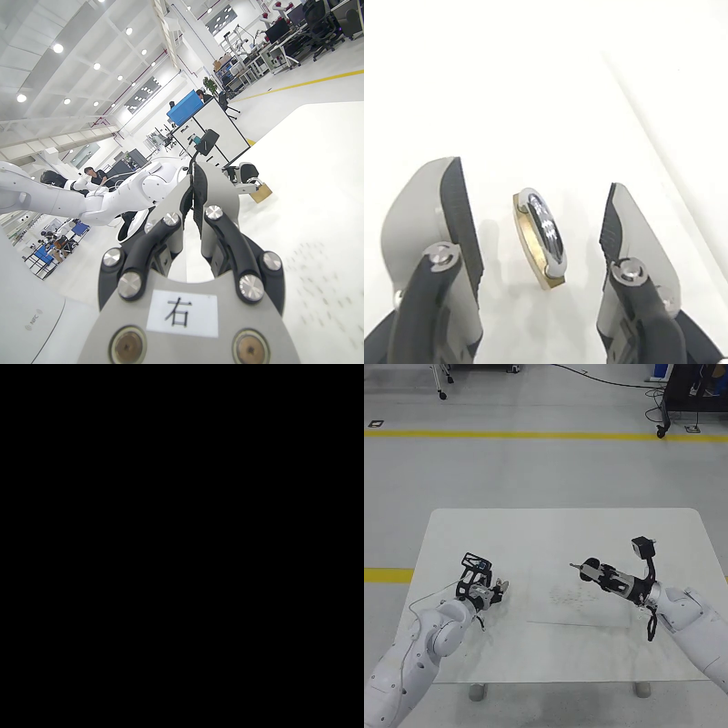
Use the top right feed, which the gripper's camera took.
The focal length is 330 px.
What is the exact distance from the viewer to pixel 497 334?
0.516 feet

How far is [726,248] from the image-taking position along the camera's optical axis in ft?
0.59

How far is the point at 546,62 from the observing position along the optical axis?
0.21 m

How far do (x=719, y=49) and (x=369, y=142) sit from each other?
23.1 cm

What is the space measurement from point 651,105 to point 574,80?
0.05 meters

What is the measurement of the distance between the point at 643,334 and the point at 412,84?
186 mm

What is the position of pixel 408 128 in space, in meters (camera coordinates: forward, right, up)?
(0.187, -0.079, 0.031)

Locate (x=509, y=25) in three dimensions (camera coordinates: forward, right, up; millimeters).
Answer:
(216, -24, 103)

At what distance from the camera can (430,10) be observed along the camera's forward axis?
0.21 meters

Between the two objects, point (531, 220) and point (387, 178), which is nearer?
point (531, 220)

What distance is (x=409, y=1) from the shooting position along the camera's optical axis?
0.708 feet

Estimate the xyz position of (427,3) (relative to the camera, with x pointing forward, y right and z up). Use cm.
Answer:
(21.6, -7.9, 11.9)

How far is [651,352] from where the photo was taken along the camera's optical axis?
6.9cm

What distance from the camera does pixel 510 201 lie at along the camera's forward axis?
17.8cm

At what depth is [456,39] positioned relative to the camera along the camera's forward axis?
0.21m

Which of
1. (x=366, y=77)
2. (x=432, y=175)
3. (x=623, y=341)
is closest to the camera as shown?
(x=623, y=341)

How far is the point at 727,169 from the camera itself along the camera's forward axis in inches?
7.64

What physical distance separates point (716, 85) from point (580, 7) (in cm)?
10.4

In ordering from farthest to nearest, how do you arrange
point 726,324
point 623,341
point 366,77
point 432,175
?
point 366,77 > point 726,324 > point 432,175 > point 623,341

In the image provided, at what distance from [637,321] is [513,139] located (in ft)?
0.44

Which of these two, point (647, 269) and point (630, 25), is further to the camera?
point (630, 25)

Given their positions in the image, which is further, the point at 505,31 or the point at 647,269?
the point at 505,31

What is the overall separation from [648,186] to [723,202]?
0.04 metres
